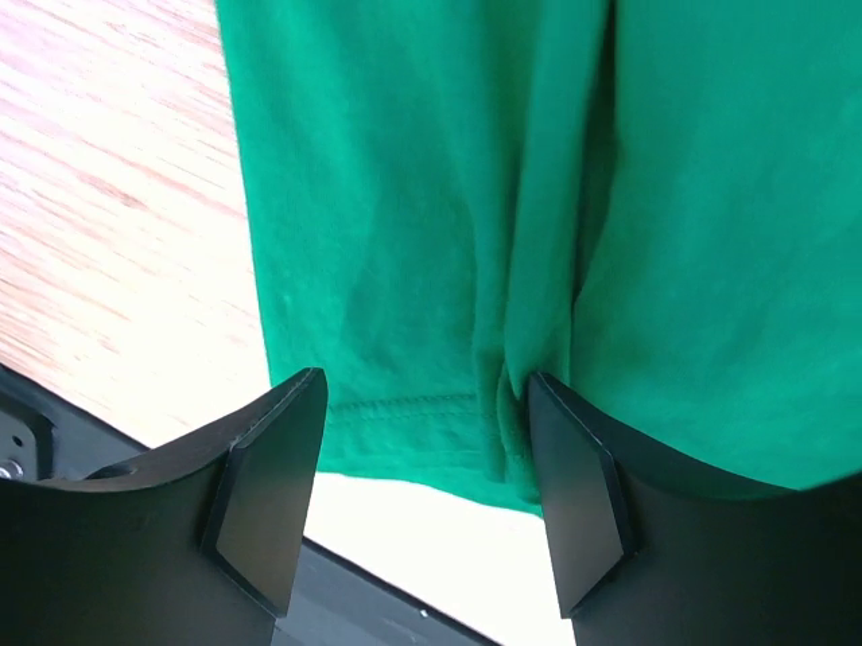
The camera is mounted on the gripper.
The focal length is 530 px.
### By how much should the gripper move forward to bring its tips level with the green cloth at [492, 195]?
3 cm

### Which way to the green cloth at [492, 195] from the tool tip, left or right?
right

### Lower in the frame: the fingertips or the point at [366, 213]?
the fingertips

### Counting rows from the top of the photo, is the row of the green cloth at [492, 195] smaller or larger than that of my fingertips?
smaller

